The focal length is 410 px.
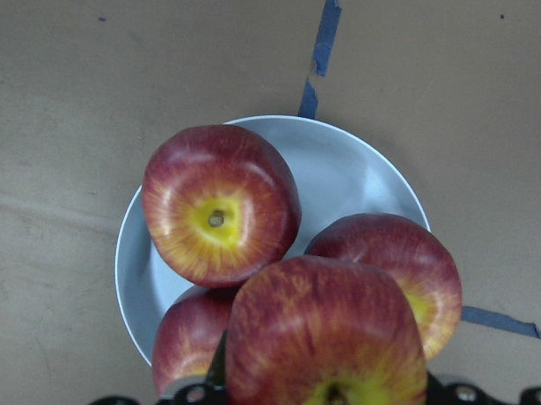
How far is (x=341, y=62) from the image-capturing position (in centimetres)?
23.2

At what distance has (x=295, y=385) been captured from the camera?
4.47 inches

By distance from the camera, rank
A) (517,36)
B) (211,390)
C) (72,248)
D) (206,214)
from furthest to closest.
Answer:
(72,248)
(517,36)
(206,214)
(211,390)

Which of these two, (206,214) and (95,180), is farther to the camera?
(95,180)

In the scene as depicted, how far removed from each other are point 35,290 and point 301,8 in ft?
0.766

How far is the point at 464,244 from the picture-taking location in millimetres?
245

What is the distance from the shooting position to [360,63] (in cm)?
23.2

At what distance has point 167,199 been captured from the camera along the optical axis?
17.7 cm

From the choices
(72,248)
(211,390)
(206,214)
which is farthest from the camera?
(72,248)

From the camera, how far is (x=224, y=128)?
0.190 m

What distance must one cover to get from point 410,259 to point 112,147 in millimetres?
177

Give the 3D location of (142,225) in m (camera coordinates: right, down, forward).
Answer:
(-0.074, 0.013, 0.240)

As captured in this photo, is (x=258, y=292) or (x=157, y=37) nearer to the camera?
(x=258, y=292)

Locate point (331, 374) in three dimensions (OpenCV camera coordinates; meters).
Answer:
(0.017, 0.048, 0.114)

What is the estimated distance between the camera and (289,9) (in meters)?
0.229

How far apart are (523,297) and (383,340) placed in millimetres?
181

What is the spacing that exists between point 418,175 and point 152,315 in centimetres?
17.9

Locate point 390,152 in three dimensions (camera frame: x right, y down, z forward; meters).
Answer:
(0.070, -0.029, 0.238)

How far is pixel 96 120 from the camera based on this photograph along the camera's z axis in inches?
9.53

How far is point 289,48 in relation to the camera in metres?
0.232
